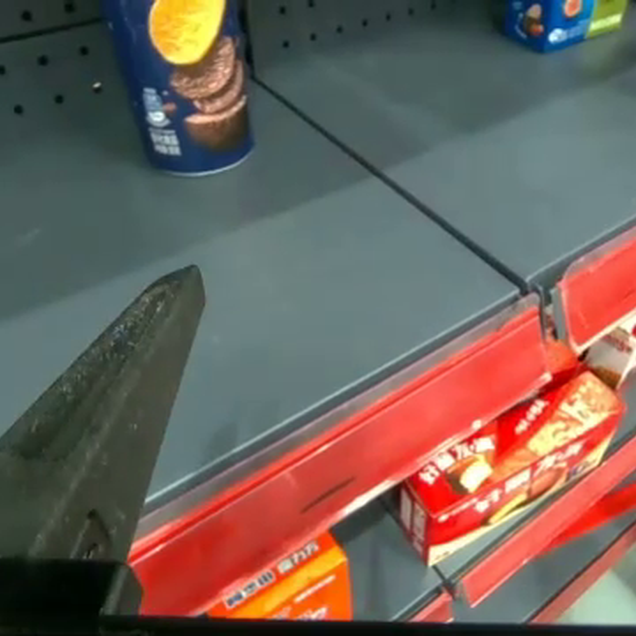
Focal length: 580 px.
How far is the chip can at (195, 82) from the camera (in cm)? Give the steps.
Real size ≈ 5.8 cm
Edges: (128, 89), (245, 78)
Apparent size = √((245 − 128)² + (89 − 78)²) = 118 px
Depth = focal length × real size ÷ apparent size = 580 × 5.8 ÷ 118 = 28.5 cm
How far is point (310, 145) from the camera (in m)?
0.329
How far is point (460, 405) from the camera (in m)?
0.260
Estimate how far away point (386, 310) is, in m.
0.252
